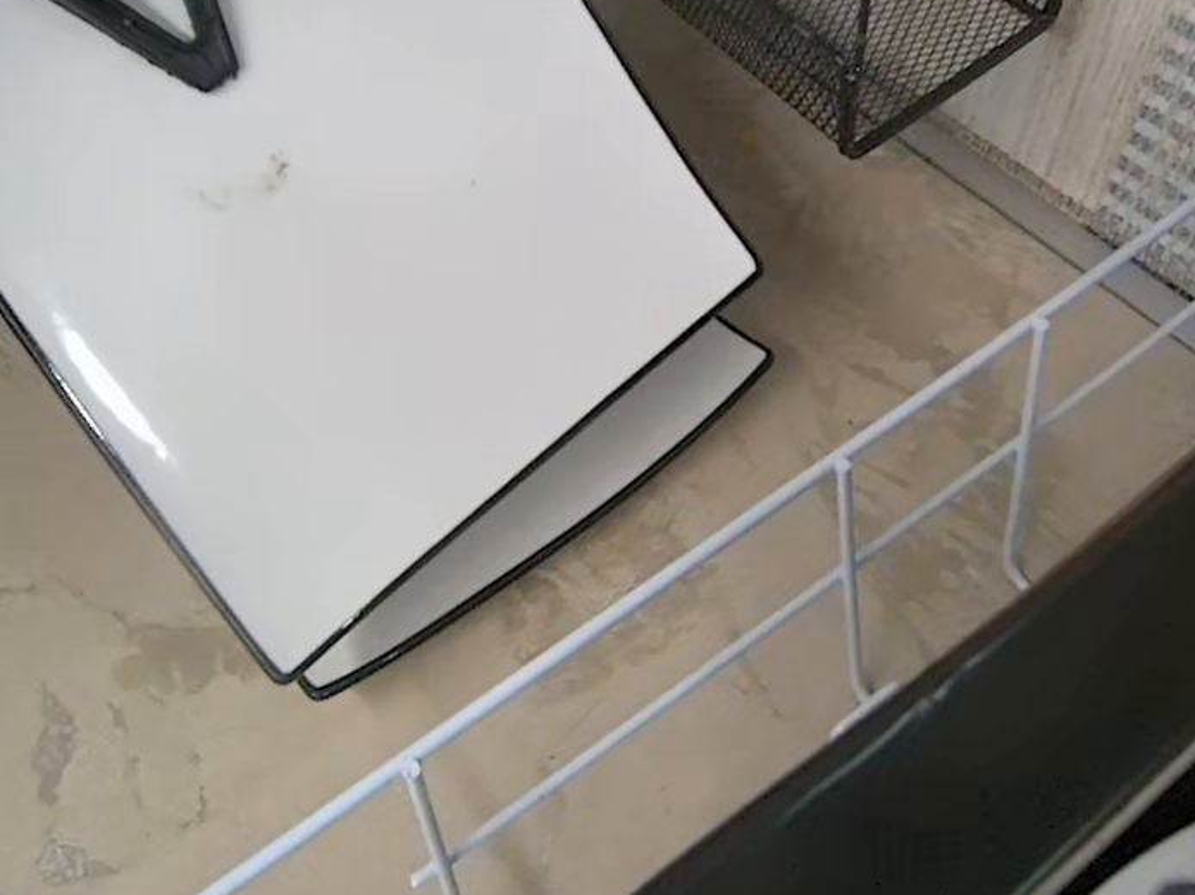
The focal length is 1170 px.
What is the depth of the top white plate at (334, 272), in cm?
38.3
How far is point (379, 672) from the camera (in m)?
0.402
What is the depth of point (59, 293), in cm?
35.8
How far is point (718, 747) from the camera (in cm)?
39.5
